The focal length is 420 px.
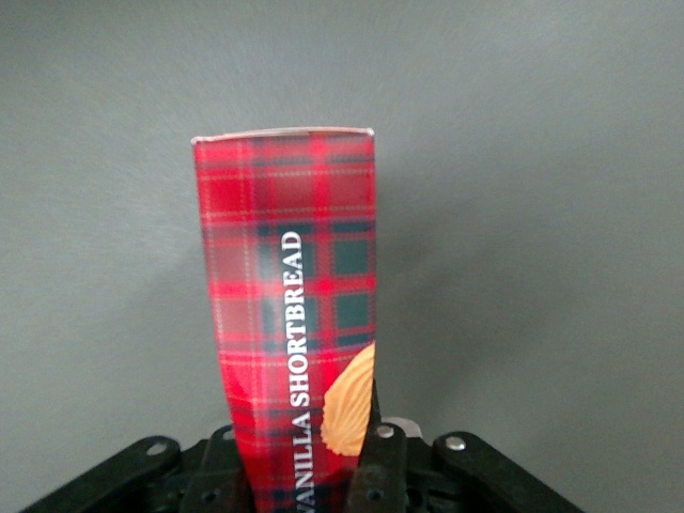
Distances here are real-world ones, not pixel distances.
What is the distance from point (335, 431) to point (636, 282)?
9.87 inches

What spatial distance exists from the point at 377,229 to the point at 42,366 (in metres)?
0.212

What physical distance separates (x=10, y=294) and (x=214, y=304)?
8.35 inches

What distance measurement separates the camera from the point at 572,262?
25.8 centimetres

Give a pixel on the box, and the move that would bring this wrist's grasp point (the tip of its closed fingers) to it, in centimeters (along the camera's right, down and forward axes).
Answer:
(284, 268), offset (-0.1, -5.1, -7.1)

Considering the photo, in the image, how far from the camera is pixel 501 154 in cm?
24.5

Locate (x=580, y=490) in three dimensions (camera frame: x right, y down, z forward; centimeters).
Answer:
(16.2, 15.6, 28.2)

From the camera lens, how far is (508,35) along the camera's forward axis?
0.771 ft

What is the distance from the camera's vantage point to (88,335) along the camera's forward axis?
0.240 metres

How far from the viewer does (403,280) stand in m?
0.251

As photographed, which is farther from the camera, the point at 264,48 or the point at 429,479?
the point at 264,48

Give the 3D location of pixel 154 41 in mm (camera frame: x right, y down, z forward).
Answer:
(-102, -119, 221)

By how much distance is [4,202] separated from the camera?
8.90 inches

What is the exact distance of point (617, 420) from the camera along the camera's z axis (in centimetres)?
27.7

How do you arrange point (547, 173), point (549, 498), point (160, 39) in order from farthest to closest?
1. point (547, 173)
2. point (160, 39)
3. point (549, 498)

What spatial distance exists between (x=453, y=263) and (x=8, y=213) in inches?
10.02

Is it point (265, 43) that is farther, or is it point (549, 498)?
point (265, 43)

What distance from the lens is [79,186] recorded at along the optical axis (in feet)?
0.749
